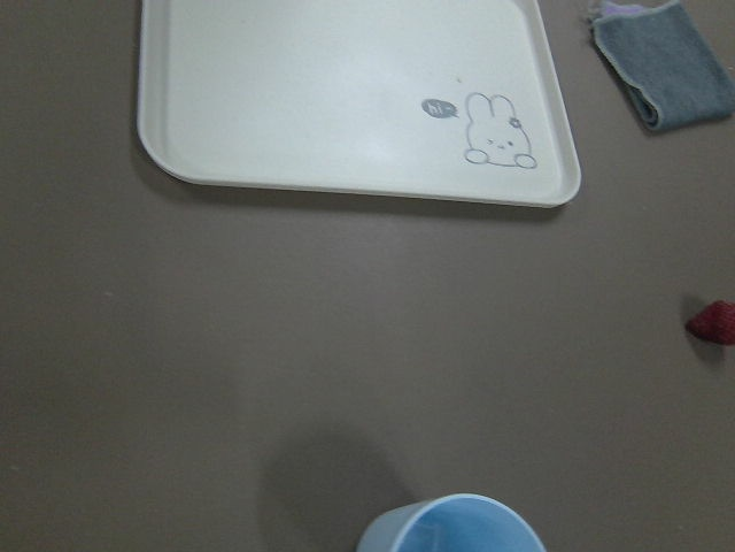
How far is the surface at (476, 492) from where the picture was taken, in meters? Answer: 0.317 meters
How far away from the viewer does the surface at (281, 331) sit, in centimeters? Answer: 32.5 centimeters
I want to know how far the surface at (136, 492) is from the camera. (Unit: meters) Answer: 0.282 meters
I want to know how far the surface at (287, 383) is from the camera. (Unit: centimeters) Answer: 31.6 centimeters
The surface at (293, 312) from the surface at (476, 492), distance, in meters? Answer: 0.154 meters
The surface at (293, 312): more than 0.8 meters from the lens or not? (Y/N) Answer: N
